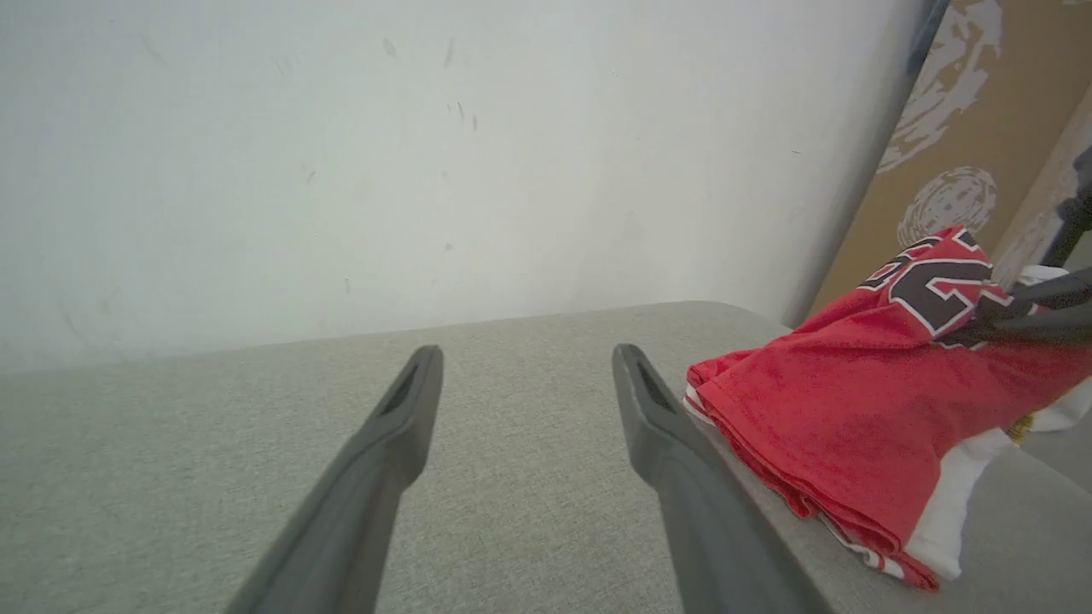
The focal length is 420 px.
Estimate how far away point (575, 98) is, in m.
0.530
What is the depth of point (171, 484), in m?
0.197
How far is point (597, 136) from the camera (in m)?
0.568
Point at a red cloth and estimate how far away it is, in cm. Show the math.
Location: (843, 406)
Edges: (788, 504), (997, 287)
Span in the image = sqrt((997 - 788)^2 + (504 - 287)^2) = 301 px
Actual span: about 18.0 cm
Distance = focal length * actual span / span in the image = 420 * 18.0 / 301 = 25.1 cm
